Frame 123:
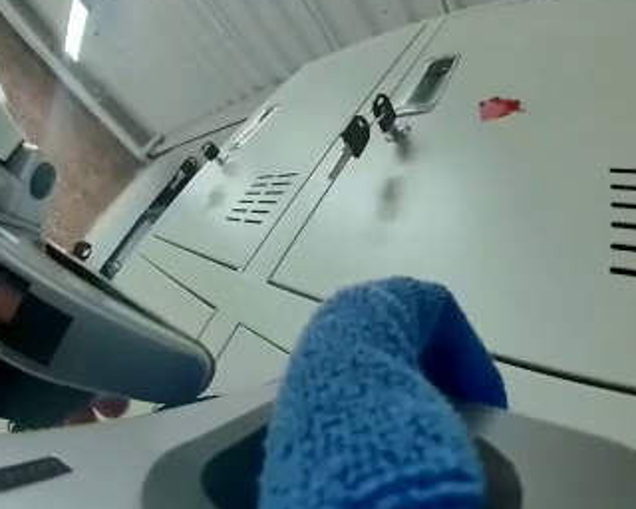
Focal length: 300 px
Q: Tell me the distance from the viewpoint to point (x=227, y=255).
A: approx. 9.6 in
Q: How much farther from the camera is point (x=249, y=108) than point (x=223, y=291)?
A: approx. 77.4 in
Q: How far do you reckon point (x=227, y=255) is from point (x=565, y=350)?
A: approx. 9.0 in
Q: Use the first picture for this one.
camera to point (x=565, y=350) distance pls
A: approx. 3.2 in
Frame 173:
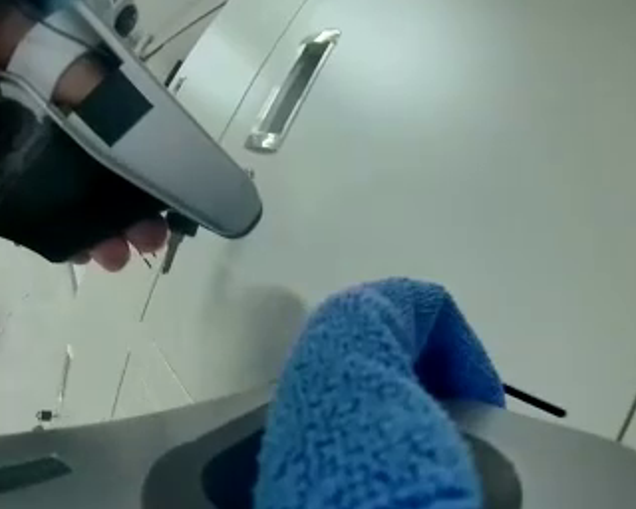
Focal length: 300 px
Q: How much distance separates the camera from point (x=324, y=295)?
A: approx. 5.5 in
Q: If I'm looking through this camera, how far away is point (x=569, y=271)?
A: approx. 3.2 in
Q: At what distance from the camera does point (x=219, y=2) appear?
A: approx. 76.2 in
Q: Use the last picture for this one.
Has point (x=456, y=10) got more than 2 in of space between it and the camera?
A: yes
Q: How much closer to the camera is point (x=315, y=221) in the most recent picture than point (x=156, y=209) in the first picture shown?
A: 122.6 in
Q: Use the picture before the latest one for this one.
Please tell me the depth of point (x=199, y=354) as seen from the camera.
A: approx. 4.6 in
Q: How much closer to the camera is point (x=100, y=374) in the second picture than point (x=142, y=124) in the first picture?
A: 128.7 in
